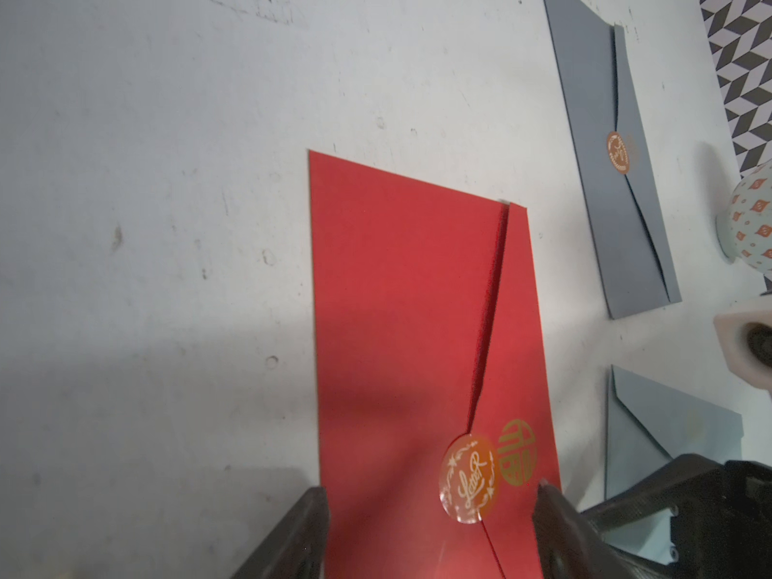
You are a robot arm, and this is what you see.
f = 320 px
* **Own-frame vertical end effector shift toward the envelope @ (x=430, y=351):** Up.
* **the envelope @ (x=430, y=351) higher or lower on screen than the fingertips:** Higher.
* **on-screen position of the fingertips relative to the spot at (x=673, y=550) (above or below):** Above.
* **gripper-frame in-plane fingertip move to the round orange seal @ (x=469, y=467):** Right 2.2 cm, down 2.6 cm.
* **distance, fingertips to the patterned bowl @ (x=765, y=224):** 41.0 cm.
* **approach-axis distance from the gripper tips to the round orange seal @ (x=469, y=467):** 2.9 cm.
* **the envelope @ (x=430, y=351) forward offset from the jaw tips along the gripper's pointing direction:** 4.8 cm.
